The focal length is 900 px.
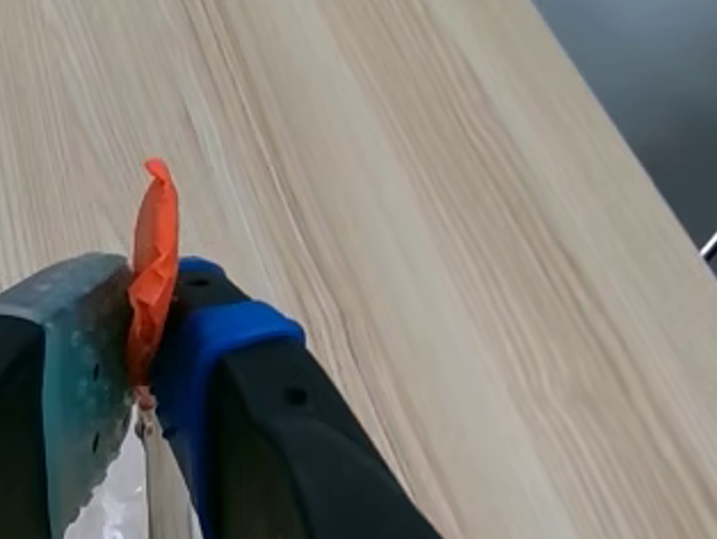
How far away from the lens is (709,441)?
1.545 feet

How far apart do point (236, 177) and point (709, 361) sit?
26.9cm

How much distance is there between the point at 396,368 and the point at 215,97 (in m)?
0.19

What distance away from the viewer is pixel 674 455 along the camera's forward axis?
1.513 ft

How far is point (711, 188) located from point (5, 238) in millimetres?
748

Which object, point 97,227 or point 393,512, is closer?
point 393,512

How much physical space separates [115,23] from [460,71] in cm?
21.5

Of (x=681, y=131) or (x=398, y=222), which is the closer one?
(x=398, y=222)

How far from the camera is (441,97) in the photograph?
1.828ft

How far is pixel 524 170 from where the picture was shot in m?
0.54

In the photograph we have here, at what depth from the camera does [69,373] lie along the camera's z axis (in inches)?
4.13

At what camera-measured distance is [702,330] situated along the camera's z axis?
0.51 metres

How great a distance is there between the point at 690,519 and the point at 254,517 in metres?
0.40

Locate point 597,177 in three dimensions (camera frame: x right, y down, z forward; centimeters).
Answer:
(13.9, -5.5, 55.3)

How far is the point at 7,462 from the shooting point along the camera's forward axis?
0.09 meters

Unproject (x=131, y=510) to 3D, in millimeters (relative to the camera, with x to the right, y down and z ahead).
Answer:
(-97, 103, 370)

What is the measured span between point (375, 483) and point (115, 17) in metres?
0.50

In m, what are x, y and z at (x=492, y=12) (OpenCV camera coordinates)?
(0.087, -0.171, 0.613)

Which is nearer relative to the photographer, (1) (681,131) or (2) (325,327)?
(2) (325,327)

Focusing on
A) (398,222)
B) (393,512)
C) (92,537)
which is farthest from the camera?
(398,222)

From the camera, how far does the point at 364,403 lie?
0.43 m

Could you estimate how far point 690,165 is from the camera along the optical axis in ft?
3.08

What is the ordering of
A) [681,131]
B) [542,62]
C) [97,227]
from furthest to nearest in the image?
[681,131] > [542,62] > [97,227]
